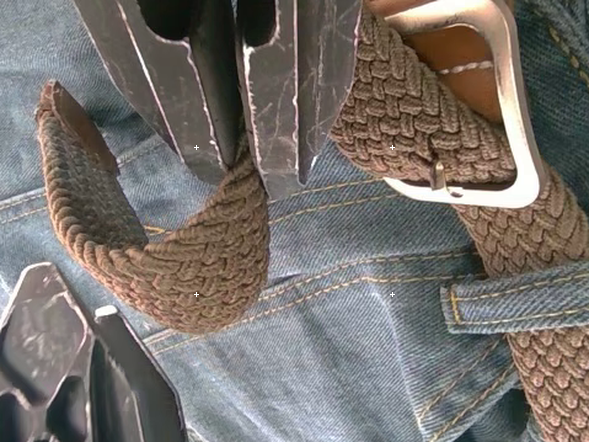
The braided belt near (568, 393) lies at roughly 105 millimeters from the camera.
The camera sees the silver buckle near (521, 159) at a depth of 93 millimeters.
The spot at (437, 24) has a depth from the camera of 93 millimeters.
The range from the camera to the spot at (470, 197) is 103 millimeters.
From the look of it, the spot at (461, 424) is 130 millimeters from the camera.
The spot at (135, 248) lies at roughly 84 millimeters from the camera.
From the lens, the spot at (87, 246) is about 88 millimeters away.
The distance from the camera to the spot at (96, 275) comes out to 88 millimeters.
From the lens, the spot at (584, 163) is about 103 millimeters away.
